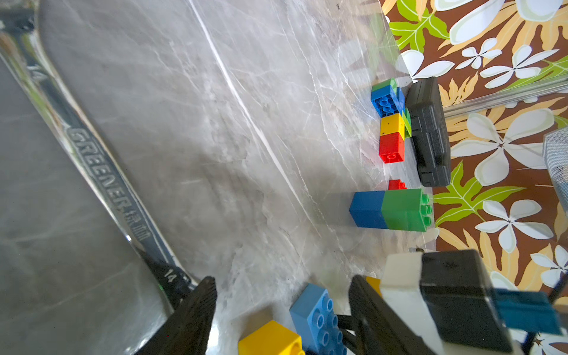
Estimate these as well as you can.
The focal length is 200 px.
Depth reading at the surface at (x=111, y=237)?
That's 0.092 m.

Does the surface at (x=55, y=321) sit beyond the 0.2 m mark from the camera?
No

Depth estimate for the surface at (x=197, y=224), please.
Looks like 0.120 m.

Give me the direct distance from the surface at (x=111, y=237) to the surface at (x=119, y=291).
Around 0.023 m.

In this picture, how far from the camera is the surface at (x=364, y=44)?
I'd say 0.355 m.

